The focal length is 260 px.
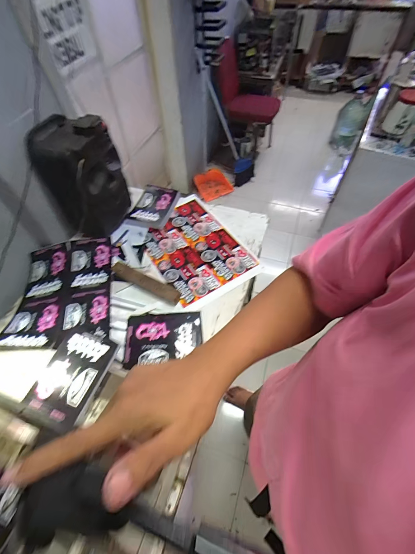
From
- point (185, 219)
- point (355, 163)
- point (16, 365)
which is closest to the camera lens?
point (16, 365)

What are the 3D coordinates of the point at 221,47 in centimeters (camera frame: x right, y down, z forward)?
(10.6, -176.6, 203.7)

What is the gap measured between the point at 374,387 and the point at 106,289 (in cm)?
78.9

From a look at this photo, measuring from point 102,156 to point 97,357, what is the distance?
2.030 feet

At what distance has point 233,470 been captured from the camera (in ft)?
3.95

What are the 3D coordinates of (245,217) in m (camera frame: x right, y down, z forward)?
(0.152, -0.235, 1.050)

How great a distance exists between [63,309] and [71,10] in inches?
46.62

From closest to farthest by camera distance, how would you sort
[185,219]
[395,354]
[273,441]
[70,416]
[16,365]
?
[395,354]
[273,441]
[70,416]
[16,365]
[185,219]

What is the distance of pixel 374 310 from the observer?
0.23 m

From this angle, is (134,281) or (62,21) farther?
(62,21)

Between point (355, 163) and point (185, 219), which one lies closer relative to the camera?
point (185, 219)

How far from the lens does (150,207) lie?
3.533ft

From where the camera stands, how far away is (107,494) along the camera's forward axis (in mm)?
166

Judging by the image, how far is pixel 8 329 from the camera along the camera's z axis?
0.75 metres

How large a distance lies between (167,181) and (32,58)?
1617mm

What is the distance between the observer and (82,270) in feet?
2.95

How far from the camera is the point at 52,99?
812mm

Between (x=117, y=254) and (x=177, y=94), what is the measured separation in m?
1.34

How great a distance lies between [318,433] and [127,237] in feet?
2.98

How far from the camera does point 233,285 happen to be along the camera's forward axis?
0.87m

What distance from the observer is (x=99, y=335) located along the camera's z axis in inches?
29.52

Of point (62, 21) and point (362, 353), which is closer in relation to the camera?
point (362, 353)

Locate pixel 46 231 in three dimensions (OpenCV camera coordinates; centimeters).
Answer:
(-56.6, -15.8, 92.7)
